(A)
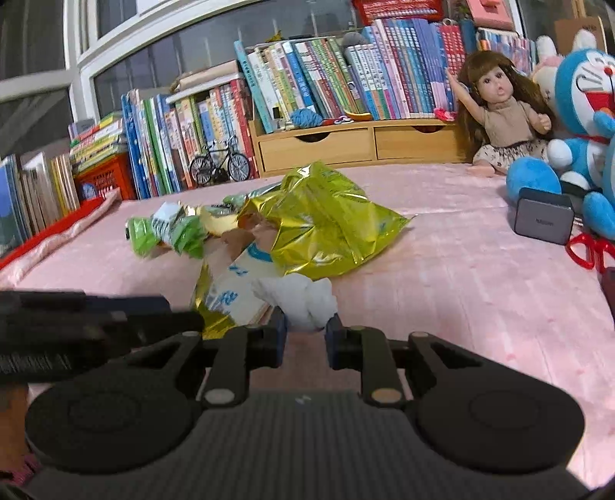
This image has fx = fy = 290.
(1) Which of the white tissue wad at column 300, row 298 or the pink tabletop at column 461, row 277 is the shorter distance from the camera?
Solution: The white tissue wad
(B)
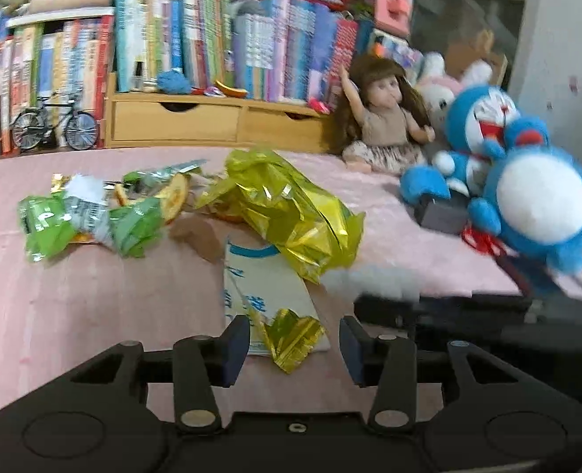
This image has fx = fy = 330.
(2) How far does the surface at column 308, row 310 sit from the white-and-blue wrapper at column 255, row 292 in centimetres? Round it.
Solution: Approximately 4 cm
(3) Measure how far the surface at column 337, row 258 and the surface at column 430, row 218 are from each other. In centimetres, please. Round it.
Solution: Approximately 22 cm
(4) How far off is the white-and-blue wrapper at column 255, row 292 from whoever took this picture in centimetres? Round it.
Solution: Approximately 24 cm
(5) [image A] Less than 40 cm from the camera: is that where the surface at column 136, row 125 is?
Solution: No
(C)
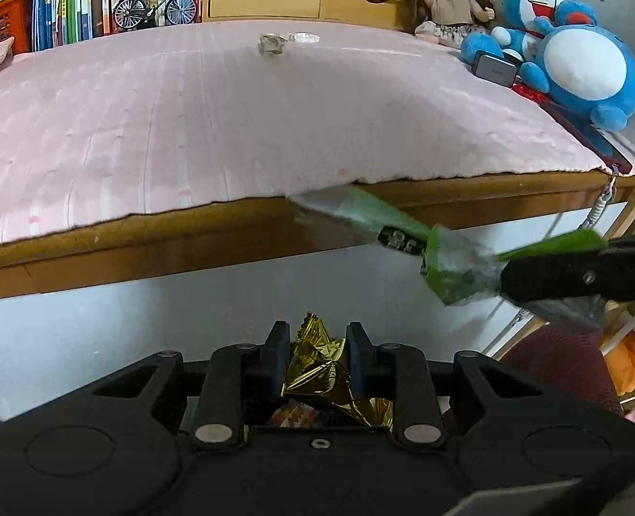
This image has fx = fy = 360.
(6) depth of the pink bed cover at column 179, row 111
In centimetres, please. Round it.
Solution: Approximately 24 cm
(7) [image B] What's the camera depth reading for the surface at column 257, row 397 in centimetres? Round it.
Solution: Approximately 16 cm
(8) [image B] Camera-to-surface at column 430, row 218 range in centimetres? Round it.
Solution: Approximately 42 cm
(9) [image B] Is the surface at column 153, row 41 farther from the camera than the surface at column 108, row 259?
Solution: Yes
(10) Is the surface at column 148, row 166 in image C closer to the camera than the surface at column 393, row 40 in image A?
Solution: Yes
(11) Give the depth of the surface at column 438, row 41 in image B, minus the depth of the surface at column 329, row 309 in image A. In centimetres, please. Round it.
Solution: 59 cm
